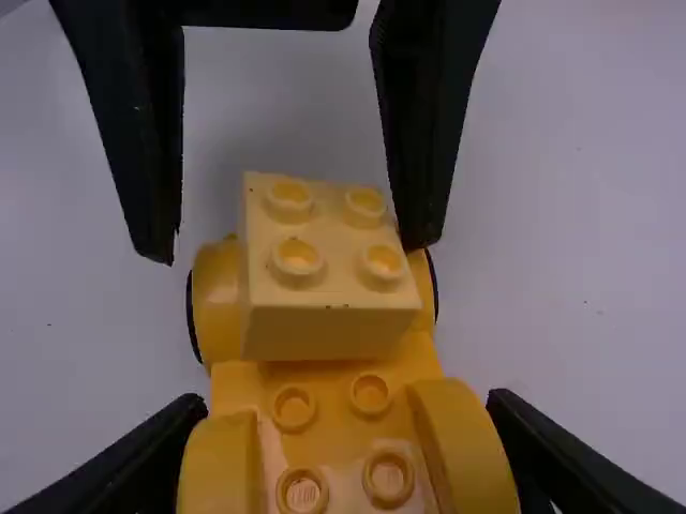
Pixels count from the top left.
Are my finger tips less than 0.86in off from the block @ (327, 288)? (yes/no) no
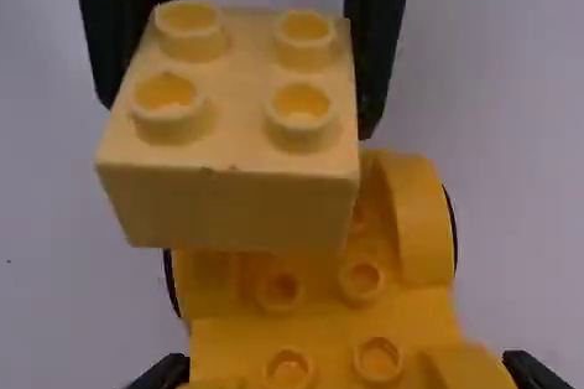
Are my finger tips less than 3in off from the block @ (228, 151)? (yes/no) yes
